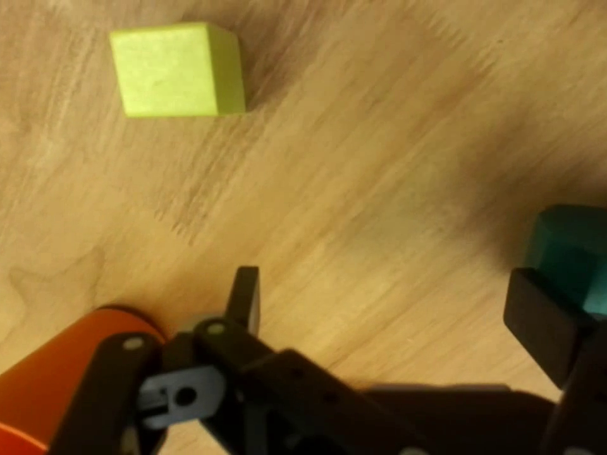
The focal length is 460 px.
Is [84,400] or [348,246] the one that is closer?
[84,400]

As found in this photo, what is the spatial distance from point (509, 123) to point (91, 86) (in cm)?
16.0

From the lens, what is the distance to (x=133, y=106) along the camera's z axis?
155 millimetres

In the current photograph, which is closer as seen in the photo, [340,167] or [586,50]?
[586,50]

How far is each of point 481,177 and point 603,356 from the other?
8.5cm

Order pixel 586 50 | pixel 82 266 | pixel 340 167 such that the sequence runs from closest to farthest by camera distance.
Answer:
pixel 586 50
pixel 340 167
pixel 82 266

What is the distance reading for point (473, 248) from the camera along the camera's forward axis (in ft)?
0.602

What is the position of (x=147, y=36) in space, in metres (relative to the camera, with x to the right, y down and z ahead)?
(-0.049, -0.060, 0.144)

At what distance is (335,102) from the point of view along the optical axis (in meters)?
0.170

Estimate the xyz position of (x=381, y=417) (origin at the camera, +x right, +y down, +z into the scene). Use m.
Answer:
(0.013, 0.031, 0.076)

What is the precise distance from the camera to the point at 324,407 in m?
0.082

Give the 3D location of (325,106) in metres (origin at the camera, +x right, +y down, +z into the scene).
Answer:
(0.008, -0.045, 0.171)

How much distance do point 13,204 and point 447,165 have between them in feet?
0.655

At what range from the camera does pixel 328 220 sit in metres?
0.191

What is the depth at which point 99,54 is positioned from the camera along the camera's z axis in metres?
0.180

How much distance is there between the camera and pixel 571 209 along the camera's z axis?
16.7cm

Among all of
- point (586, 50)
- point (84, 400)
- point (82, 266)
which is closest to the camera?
point (84, 400)

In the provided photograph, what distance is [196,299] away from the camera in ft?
0.735

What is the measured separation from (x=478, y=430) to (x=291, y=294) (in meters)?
0.132

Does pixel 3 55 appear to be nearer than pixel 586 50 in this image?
No

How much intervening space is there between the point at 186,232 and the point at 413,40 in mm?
122

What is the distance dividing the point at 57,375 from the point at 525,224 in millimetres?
190

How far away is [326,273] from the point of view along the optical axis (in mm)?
203
